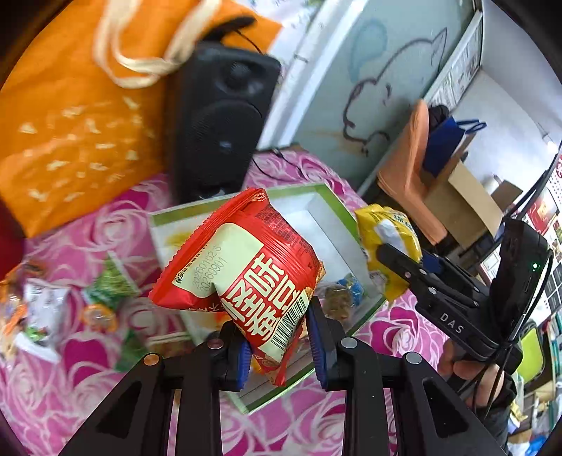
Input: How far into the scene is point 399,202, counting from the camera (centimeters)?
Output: 84.7
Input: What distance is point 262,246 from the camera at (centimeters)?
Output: 8.6
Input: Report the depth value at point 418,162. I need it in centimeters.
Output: 91.0
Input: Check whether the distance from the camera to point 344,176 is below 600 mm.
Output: no
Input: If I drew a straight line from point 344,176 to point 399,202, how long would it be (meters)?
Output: 0.286
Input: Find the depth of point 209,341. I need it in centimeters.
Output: 8.0
